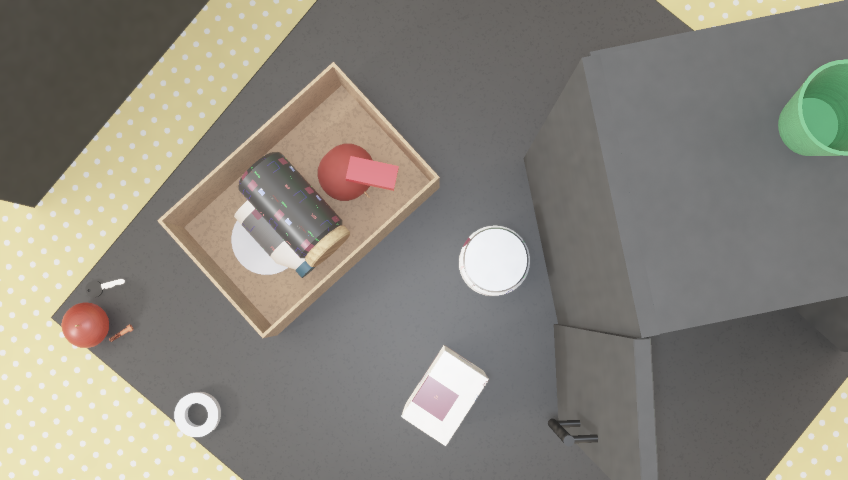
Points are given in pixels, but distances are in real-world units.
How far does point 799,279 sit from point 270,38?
4.837 ft

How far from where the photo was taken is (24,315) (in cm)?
209.6

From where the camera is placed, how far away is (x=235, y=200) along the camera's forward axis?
1461mm

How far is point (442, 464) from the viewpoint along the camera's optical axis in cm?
143.9

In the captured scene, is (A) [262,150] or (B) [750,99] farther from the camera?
(A) [262,150]

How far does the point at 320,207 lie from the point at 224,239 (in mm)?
182

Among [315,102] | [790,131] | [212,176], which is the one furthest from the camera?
[315,102]

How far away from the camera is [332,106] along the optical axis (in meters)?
1.467

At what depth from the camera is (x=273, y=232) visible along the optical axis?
1.399 meters

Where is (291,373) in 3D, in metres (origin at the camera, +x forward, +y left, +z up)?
(1.449, 0.180, -0.182)

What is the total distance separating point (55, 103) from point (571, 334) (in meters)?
1.077

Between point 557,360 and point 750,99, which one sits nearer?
point 750,99

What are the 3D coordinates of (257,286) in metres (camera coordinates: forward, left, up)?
(1.454, 0.227, -0.064)

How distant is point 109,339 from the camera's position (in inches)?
57.04

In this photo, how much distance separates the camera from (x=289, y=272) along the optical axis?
145.4 centimetres

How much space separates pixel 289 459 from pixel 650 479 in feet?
2.326

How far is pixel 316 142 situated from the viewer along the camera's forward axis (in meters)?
1.465
